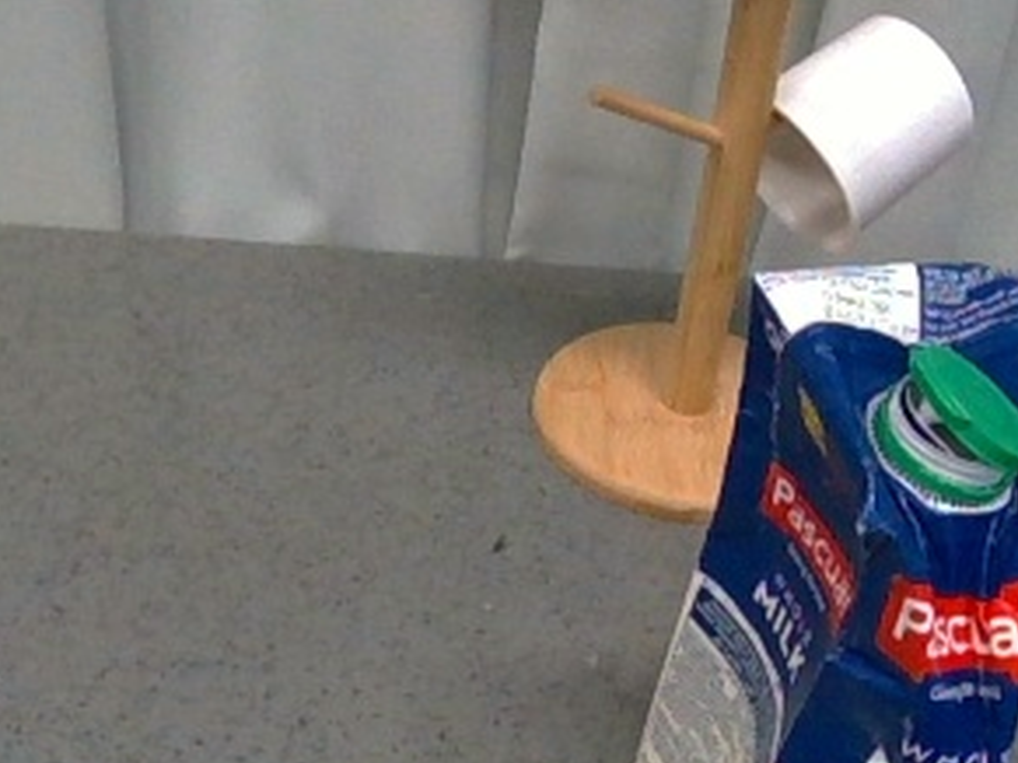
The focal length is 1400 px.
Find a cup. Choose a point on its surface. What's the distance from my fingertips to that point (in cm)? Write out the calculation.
Where the fingertips would meet: pixel (570, 636), depth ≈ 10.2 cm
Cup: pixel (869, 113), depth ≈ 51.1 cm
Forward = object depth − fingertip depth = 51.1 − 10.2 = 40.9 cm
Right of the fingertips ≈ 15.1 cm
Down from the fingertips ≈ -11.7 cm
Total distance = √(forward² + right² + down²) = √(40.9² + 15.1² + (-11.7)²) = 45.1 cm
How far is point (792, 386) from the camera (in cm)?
30.1
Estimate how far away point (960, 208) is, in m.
0.70
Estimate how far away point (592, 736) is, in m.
0.45
